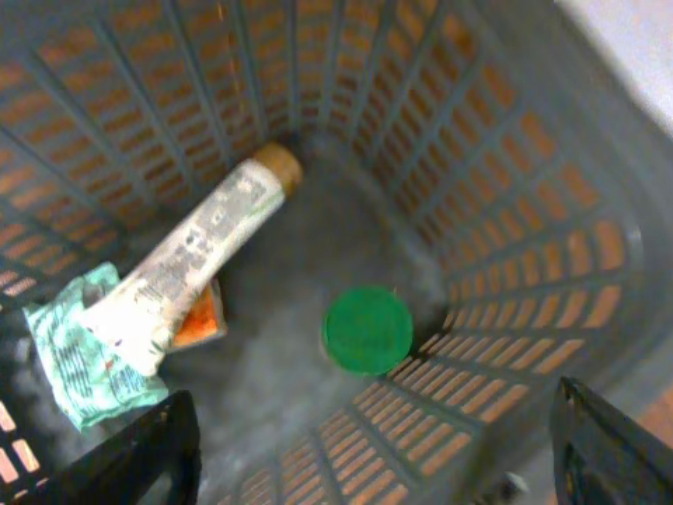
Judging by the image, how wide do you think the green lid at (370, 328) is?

65 millimetres

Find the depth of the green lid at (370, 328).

334 millimetres

